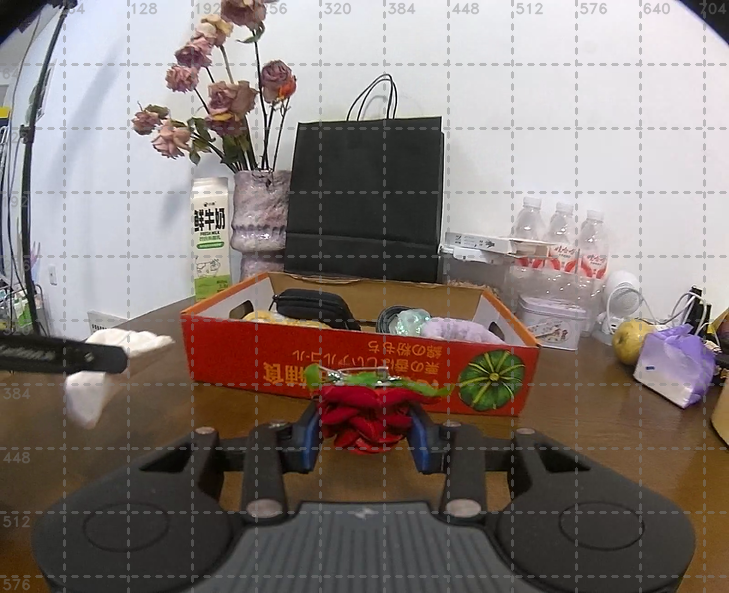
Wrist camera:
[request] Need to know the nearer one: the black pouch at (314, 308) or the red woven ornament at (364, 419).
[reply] the red woven ornament
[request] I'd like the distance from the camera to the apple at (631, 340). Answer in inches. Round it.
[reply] 15 inches
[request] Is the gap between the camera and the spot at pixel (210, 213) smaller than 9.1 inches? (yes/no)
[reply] no
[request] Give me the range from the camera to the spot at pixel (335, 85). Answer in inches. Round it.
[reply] 22 inches
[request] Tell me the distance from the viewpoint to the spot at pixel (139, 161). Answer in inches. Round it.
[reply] 29 inches
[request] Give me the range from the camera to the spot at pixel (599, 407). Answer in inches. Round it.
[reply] 12 inches
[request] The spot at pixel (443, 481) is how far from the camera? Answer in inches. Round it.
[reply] 8 inches
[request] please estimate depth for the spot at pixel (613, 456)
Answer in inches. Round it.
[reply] 9 inches
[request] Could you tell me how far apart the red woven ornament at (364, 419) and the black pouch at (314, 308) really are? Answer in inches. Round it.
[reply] 8 inches
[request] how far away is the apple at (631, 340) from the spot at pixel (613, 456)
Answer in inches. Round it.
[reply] 10 inches
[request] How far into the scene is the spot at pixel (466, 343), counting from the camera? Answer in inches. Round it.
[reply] 10 inches
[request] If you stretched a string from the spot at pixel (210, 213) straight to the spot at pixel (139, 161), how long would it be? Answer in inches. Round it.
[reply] 20 inches
